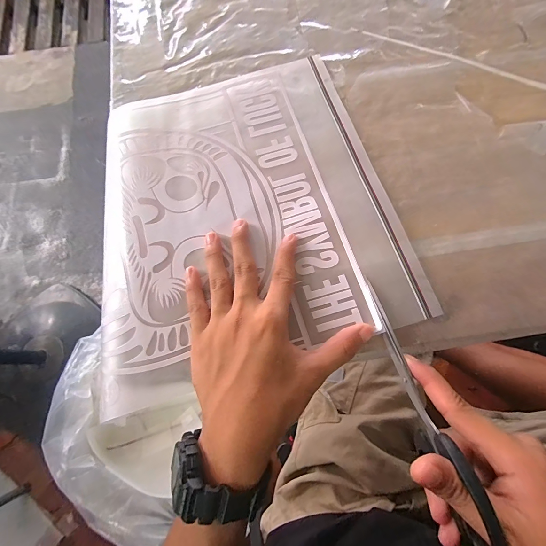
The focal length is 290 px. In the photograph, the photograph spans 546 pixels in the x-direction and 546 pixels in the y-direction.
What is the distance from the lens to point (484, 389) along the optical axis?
560mm

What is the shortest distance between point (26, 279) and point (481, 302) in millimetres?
1394

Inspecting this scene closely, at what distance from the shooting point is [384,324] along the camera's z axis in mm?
233

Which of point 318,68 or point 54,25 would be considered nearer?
point 318,68

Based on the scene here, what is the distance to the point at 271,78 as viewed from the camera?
0.315 meters

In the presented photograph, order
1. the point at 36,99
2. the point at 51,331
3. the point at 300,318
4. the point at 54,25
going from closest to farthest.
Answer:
the point at 300,318, the point at 51,331, the point at 36,99, the point at 54,25

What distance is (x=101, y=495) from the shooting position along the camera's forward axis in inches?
21.32

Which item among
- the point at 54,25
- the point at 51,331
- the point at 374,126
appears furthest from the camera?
the point at 54,25

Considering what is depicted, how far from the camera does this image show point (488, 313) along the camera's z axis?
241 millimetres

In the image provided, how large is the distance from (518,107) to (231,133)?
0.985ft

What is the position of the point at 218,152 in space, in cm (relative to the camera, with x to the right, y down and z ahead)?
(-5.5, -12.1, 29.3)

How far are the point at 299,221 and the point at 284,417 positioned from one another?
16.5 centimetres

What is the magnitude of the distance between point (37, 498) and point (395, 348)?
120.4 centimetres

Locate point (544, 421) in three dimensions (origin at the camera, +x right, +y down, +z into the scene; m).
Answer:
(0.430, 0.236, 0.461)

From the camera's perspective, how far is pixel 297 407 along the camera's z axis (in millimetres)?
203

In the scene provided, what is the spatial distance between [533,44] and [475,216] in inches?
9.53

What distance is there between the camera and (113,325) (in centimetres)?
25.1

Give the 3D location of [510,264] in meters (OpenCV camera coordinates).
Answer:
(0.206, -0.007, 0.253)

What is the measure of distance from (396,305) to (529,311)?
109mm

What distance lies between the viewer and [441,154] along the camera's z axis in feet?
0.950

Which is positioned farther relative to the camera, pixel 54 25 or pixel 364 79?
pixel 54 25

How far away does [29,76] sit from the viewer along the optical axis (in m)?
1.391

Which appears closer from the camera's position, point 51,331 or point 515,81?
point 515,81
